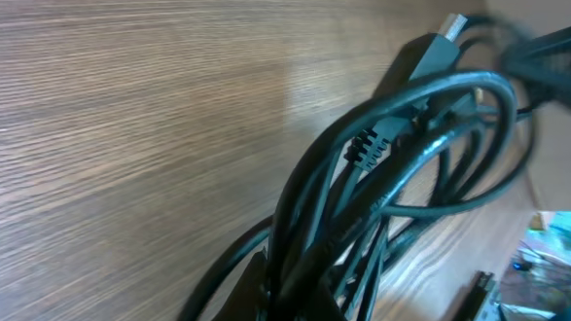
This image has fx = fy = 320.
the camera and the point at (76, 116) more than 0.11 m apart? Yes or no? yes
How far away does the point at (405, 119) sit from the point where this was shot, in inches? 3.6 in
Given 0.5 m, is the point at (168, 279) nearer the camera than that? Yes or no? yes
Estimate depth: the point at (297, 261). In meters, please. 0.079 m
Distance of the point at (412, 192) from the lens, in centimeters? 43.1 cm
